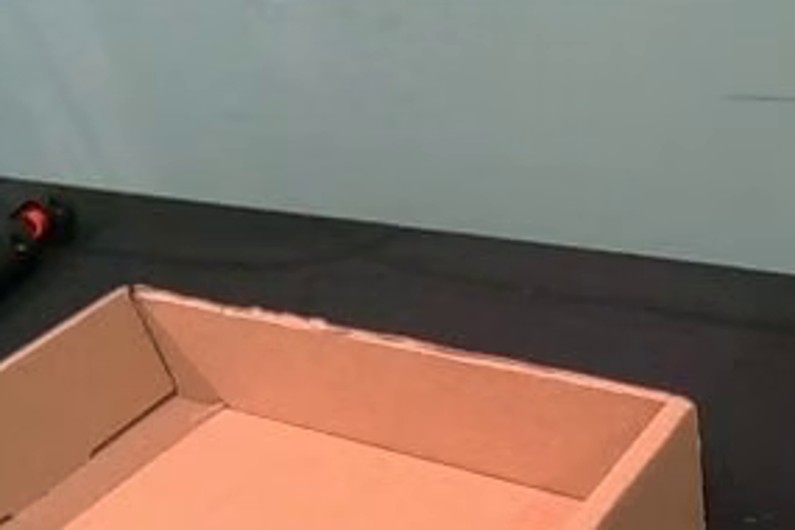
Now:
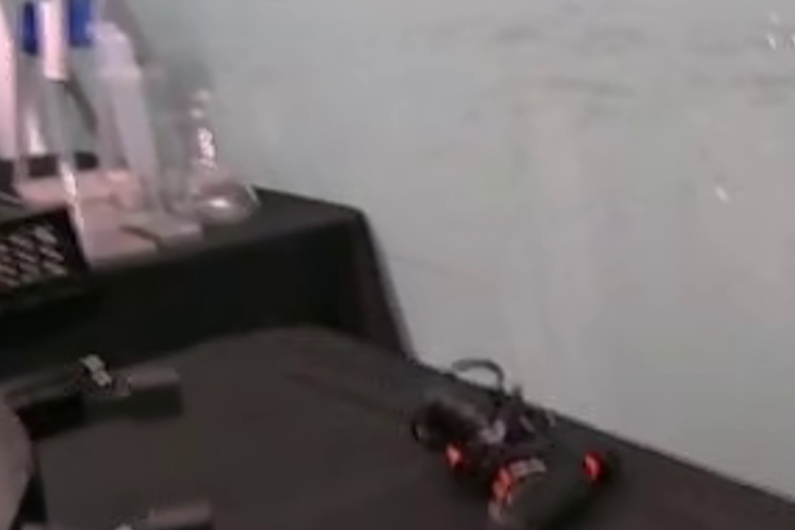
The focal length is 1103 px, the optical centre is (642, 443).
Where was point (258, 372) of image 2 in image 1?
out of view
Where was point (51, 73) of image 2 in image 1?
out of view
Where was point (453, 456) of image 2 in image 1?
out of view
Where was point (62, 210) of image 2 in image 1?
out of view
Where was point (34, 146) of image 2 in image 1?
out of view
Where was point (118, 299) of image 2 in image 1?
out of view
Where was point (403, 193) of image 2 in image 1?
out of view
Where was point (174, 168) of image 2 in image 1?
out of view
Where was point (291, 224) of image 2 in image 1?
out of view
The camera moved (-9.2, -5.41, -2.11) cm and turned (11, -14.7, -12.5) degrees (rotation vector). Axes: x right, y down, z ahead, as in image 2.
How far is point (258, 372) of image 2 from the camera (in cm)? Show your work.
Same point in image 1: out of view, so can't triangulate
Depth by eye ≈ 77.2 cm
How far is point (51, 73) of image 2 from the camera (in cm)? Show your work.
Same point in image 1: out of view, so can't triangulate
Depth by eye ≈ 149.1 cm
